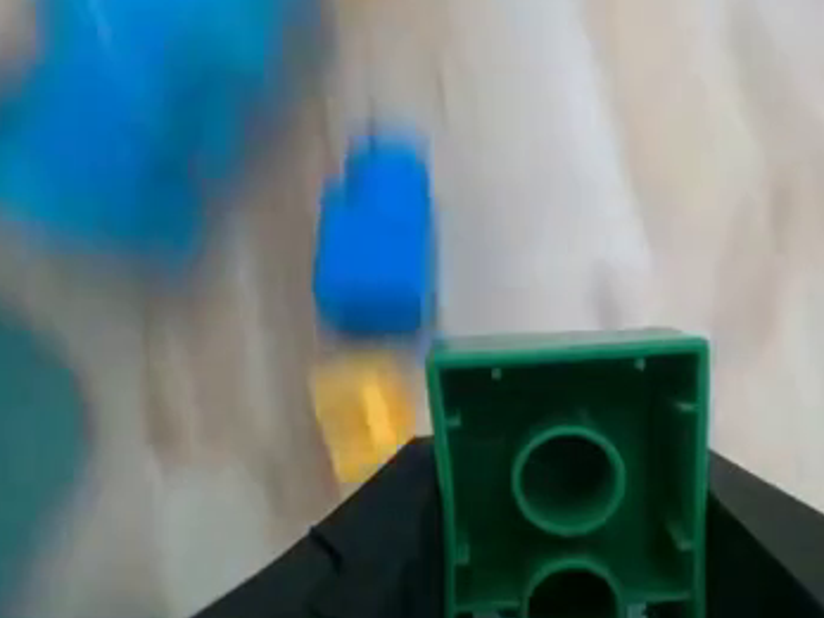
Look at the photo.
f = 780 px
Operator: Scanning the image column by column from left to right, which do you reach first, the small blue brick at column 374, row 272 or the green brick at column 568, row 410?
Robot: the small blue brick
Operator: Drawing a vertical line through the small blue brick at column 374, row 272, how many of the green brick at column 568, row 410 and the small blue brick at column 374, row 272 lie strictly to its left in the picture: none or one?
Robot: none
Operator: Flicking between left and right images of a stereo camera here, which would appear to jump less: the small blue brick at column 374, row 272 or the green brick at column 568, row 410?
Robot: the small blue brick
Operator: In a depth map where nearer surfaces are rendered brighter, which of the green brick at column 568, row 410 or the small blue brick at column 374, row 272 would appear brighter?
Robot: the green brick
